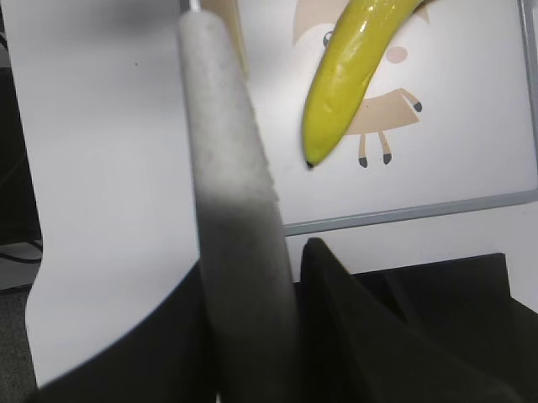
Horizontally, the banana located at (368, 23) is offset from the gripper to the right.
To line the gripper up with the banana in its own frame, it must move 60 millimeters up.
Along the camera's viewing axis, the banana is 242 millimeters out.
